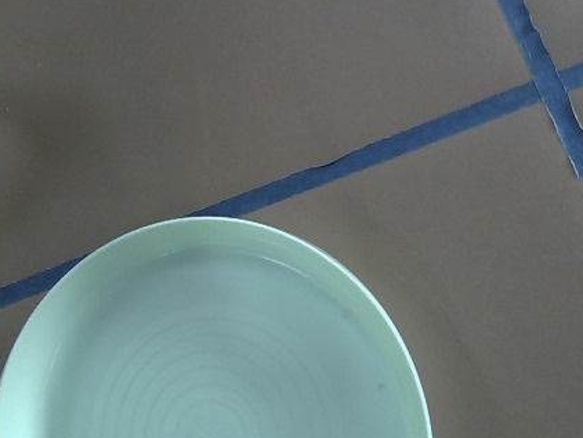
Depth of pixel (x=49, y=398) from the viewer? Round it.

29 cm

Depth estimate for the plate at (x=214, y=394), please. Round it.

28 cm

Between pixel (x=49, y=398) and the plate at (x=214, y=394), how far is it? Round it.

8 cm

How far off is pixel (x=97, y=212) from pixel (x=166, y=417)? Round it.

10 cm

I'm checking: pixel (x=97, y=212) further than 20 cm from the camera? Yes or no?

yes

